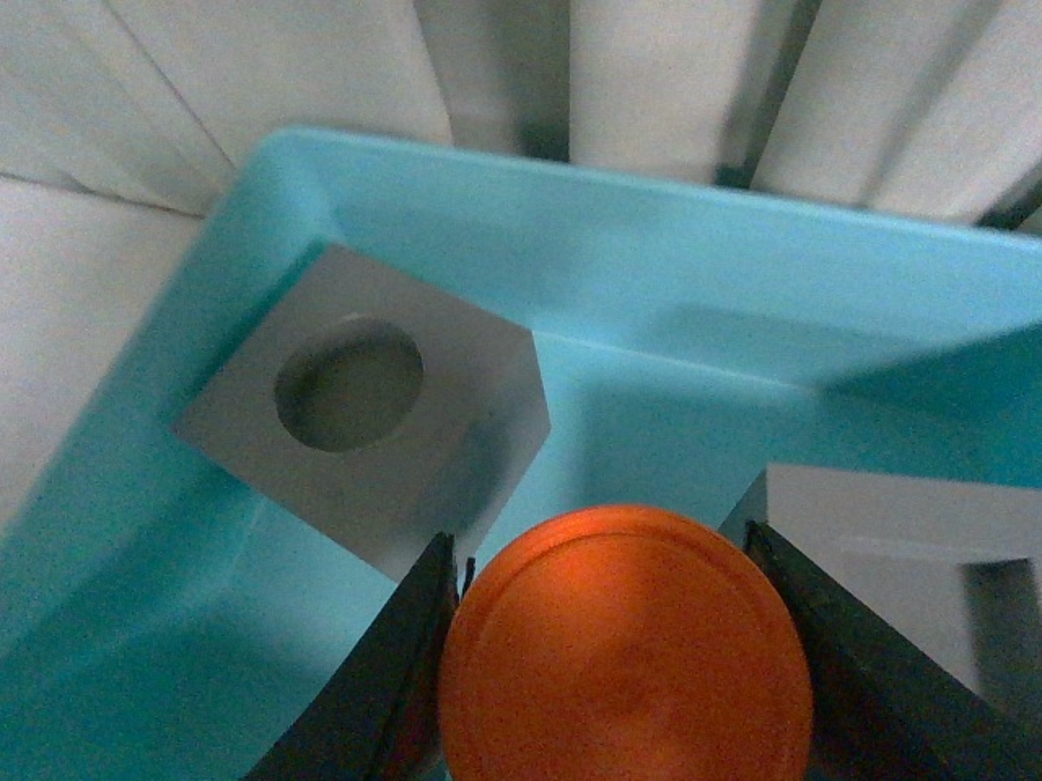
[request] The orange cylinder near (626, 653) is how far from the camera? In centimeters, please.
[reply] 7.9 cm
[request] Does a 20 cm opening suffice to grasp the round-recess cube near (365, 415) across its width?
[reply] Yep
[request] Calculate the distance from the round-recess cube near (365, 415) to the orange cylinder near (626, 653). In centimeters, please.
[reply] 14.8 cm
